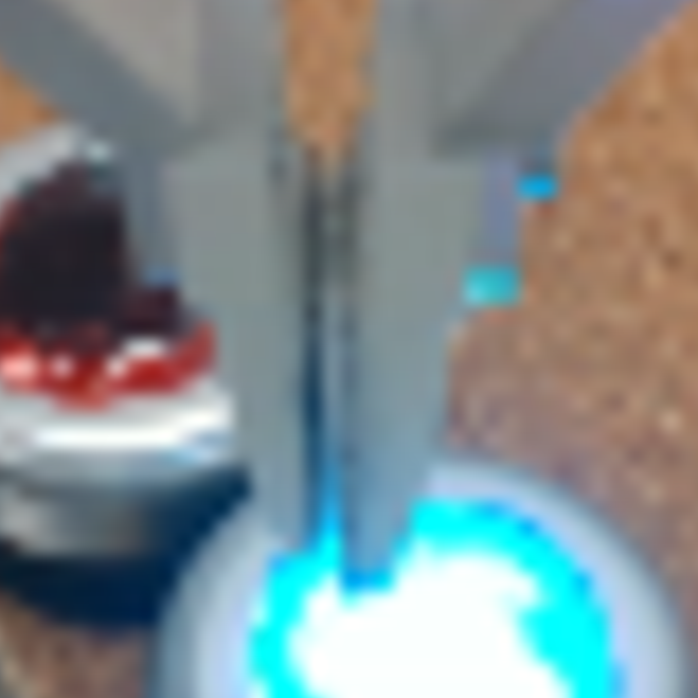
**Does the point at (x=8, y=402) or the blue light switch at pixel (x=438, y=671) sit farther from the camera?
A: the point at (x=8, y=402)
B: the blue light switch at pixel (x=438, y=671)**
A

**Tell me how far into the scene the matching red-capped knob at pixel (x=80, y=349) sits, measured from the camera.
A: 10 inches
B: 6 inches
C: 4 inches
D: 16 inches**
A

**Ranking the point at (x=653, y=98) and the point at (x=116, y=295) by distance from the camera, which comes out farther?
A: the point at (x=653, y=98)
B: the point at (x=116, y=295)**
A

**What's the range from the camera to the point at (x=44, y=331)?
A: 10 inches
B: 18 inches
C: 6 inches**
A

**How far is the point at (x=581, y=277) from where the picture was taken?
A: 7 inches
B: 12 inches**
B

